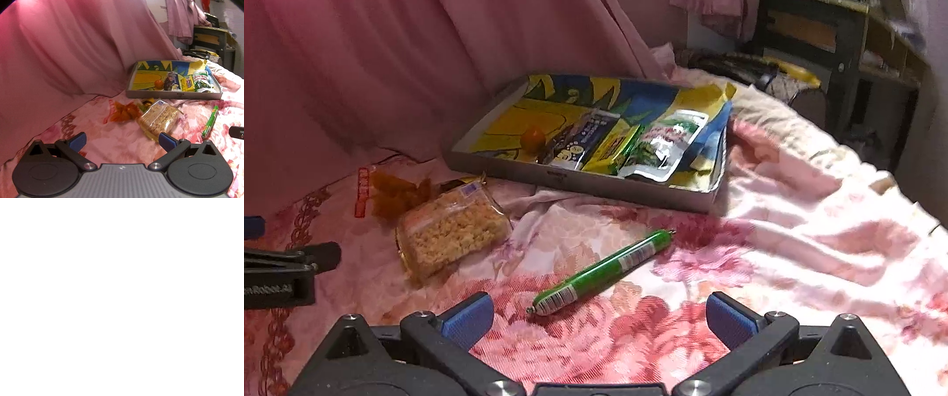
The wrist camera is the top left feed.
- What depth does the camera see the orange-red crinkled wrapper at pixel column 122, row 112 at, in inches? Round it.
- 12 inches
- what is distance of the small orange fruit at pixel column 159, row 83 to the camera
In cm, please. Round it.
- 40 centimetres
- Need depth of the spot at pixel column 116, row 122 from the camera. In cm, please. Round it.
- 31 centimetres
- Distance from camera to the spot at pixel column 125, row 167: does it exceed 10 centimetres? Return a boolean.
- False
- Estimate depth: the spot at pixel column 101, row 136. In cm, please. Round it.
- 27 centimetres
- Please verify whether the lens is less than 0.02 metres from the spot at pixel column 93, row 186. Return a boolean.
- False
